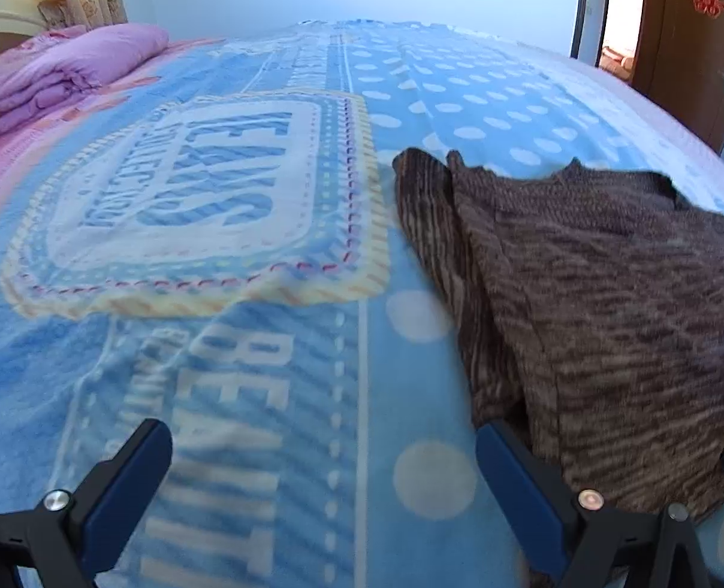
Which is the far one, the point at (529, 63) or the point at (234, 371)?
point at (529, 63)
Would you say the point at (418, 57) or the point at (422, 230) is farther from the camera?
point at (418, 57)
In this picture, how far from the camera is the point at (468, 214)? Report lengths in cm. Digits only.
18.5
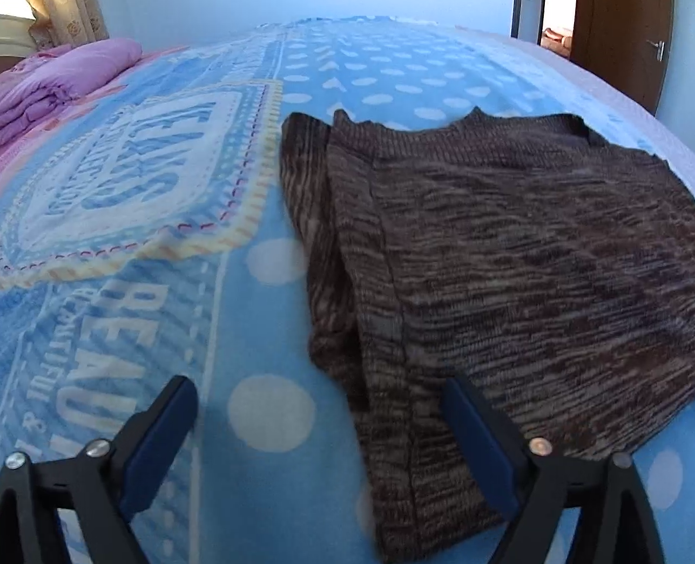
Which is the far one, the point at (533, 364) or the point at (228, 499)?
point at (533, 364)
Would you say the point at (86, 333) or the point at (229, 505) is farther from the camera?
point at (86, 333)
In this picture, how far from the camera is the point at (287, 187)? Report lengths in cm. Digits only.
18.1
